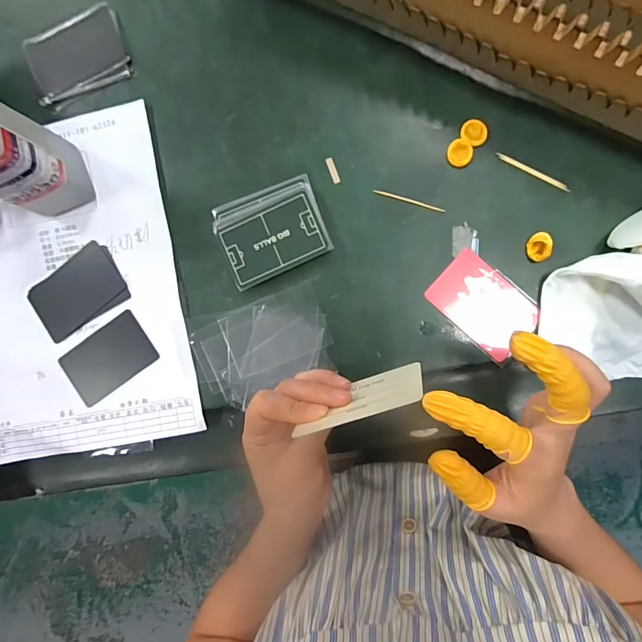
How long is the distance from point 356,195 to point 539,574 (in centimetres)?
31.2

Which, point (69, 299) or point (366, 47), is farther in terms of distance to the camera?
point (69, 299)

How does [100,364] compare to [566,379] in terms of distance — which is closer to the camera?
[566,379]

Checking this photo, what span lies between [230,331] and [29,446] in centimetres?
22.3

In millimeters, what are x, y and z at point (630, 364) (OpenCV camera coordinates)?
(258, 37, 282)

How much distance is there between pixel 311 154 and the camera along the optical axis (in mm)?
337

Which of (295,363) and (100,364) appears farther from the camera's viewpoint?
(100,364)

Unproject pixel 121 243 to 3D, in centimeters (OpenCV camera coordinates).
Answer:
(-17.6, -6.7, 37.2)

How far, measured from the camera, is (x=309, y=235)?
324mm

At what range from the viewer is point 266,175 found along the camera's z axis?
0.34 metres

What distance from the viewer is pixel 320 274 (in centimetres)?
33.2

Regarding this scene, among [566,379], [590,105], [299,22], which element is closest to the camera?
[566,379]

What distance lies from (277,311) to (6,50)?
34.6cm

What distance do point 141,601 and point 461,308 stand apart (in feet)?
4.68

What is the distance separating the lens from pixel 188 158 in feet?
1.19

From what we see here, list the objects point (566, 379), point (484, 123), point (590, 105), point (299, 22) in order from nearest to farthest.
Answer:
point (566, 379) < point (590, 105) < point (484, 123) < point (299, 22)

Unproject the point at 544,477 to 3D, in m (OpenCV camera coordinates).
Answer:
(0.131, 0.092, 0.200)

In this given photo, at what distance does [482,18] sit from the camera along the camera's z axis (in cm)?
25.7

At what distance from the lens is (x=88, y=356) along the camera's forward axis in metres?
0.37

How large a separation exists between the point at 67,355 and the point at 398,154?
34.8 centimetres

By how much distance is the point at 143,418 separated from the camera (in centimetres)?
35.5

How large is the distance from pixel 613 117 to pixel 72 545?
165.9cm

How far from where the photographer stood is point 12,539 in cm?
127.7
